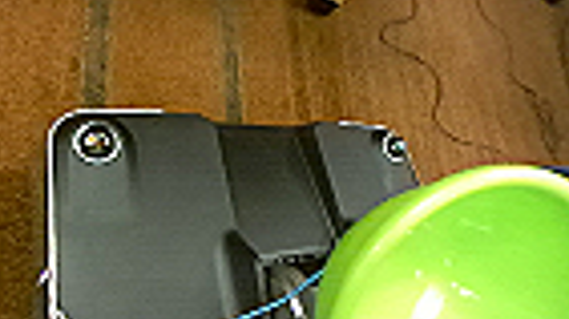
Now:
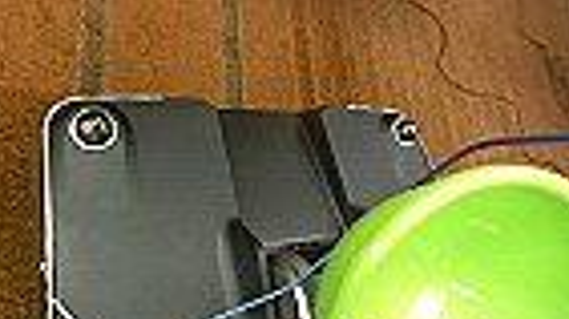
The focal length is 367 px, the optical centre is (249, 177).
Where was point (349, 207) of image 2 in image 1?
[340, 220]
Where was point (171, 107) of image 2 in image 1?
[172, 120]
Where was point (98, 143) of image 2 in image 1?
[102, 155]
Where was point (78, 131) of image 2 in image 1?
[82, 144]
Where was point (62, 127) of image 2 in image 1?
[66, 140]
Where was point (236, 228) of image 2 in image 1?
[233, 240]
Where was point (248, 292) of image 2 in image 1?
[244, 305]
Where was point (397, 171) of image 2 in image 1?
[387, 187]
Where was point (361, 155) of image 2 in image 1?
[352, 169]
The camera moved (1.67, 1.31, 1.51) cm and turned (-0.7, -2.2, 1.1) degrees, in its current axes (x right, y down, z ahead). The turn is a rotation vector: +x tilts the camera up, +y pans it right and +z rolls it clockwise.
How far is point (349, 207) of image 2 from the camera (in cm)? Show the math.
Match in image 1: (340, 220)
Lens distortion: small
Corrected for the turn = (340, 220) rotated by (0.7, 2.2, -1.1) degrees = (356, 214)
Disparity in x = 356 − 349 = 7 px, too small to triangulate
Estimated depth ≈ 59.4 cm
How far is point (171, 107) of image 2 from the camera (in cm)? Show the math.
Match in image 1: (172, 120)
Lens distortion: small
Corrected for the turn = (172, 120) rotated by (0.7, 2.2, -1.1) degrees = (185, 117)
Disparity in x = 185 − 171 = 14 px
Pixels from centre = 185 − 249 = -64 px
Depth = (focal length × move right − pixels from centre × move ahead) / disparity = (367 × 1.67 − (-64) × 1.51) / 14 = (612.89 − (-96.64)) / 14 = 709.53 / 14 = 50.7 cm
